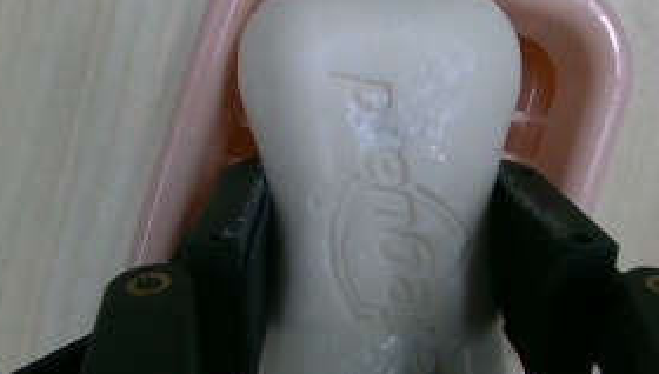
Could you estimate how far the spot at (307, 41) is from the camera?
roughly 7.3 centimetres
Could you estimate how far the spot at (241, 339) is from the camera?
roughly 7.0 centimetres
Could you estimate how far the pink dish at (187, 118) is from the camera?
roughly 11.4 centimetres
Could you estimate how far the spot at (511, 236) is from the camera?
roughly 7.8 centimetres
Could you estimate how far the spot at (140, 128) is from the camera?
roughly 12.8 centimetres
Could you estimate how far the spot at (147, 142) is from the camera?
roughly 12.8 centimetres
